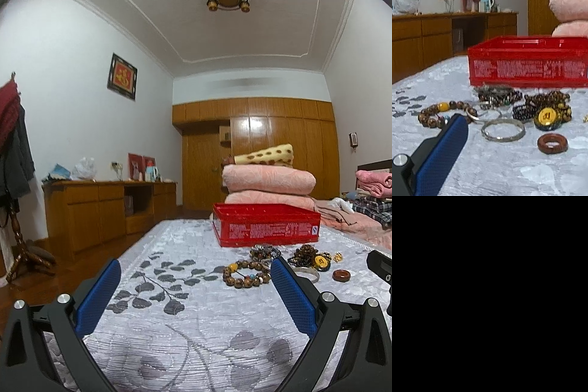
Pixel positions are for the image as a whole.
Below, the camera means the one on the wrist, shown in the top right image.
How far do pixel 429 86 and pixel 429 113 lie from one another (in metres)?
0.138

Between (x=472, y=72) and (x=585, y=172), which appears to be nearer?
(x=585, y=172)

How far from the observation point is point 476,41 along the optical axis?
2.582 meters

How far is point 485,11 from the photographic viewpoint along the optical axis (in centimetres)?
240.7

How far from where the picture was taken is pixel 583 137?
206 millimetres

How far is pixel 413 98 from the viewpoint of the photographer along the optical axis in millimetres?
357

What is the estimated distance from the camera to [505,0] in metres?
3.425

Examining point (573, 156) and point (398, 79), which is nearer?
point (573, 156)

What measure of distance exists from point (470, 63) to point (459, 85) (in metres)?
0.054

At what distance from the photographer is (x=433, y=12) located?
2321mm

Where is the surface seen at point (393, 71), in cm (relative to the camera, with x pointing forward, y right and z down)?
(164.1, -81.1, -17.4)

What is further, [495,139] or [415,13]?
[415,13]

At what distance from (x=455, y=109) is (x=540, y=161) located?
0.163 metres

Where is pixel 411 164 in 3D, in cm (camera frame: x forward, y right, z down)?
(7.9, -3.2, 2.7)

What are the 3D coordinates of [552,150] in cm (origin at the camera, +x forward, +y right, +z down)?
(18.7, 5.4, 4.9)

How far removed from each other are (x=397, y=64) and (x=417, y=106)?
1510 millimetres

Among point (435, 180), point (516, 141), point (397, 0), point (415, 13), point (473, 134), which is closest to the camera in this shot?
point (435, 180)

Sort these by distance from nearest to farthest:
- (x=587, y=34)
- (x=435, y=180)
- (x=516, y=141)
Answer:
(x=435, y=180)
(x=516, y=141)
(x=587, y=34)

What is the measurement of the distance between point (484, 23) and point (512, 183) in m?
2.496

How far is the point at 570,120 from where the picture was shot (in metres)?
0.245

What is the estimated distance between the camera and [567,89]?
1.128 ft

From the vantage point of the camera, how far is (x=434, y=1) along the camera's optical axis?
7.570 feet

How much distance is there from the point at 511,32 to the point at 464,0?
82.0 cm
